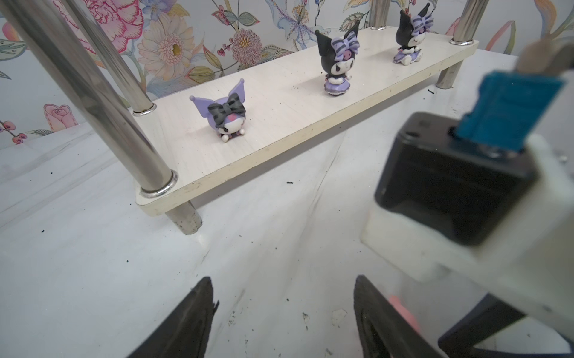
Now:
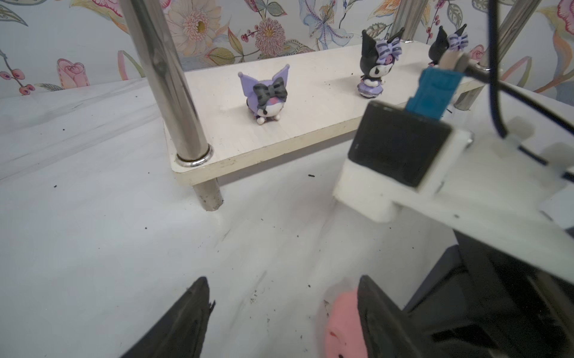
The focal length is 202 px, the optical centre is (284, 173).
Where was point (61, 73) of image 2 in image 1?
[49, 117]
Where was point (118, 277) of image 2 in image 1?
[100, 315]
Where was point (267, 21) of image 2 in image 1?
[241, 32]
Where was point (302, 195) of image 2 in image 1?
[281, 204]
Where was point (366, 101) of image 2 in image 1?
[335, 100]
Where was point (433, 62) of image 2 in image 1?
[402, 47]
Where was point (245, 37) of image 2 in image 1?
[221, 51]
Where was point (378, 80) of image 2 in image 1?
[343, 76]
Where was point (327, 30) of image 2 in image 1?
[303, 30]
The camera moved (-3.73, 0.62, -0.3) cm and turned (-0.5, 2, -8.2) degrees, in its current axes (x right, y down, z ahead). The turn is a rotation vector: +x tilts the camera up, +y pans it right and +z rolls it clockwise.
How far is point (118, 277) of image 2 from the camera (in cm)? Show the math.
Same point in image 1: (100, 315)
Lens distortion: small, but non-square pixels can throw off triangulation
Estimated depth ≈ 16.9 cm
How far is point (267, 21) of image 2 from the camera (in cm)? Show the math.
Same point in image 1: (241, 32)
Lens distortion: small, but non-square pixels can throw off triangulation
Estimated depth ≈ 53.0 cm
